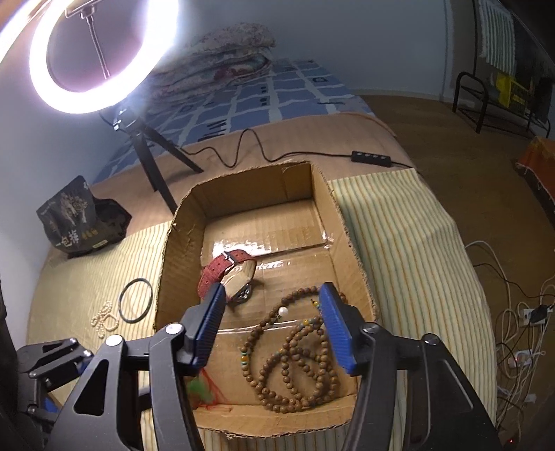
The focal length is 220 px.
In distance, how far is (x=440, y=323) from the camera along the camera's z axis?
15.7 cm

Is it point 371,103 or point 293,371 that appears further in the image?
point 371,103

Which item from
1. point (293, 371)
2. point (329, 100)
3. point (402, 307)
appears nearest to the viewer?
point (293, 371)

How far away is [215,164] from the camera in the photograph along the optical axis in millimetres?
400

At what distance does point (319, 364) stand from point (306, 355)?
0.015m

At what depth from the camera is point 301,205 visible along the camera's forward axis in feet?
0.906

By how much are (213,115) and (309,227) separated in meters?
0.587

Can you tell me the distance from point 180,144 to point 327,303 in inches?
23.34

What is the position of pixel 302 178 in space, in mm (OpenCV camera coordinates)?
(31, -57, 258)

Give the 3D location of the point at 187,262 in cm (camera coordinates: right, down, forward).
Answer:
(-10.2, 4.1, 22.6)

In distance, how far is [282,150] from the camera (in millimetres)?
380

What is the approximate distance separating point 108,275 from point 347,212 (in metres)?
0.390

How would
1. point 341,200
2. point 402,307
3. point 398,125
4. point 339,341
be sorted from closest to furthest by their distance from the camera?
point 339,341 < point 402,307 < point 341,200 < point 398,125

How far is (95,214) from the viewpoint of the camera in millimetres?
265

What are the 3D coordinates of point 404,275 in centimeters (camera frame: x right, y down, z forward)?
(13.5, 5.2, 19.6)

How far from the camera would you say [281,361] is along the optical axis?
164 mm

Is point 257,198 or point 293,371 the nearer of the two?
point 293,371

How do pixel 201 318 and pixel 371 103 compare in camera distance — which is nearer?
pixel 201 318

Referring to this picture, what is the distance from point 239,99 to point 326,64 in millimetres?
907

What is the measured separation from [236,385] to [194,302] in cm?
10.1

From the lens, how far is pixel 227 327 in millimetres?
198

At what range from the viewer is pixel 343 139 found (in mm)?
375

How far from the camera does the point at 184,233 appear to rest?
239 mm
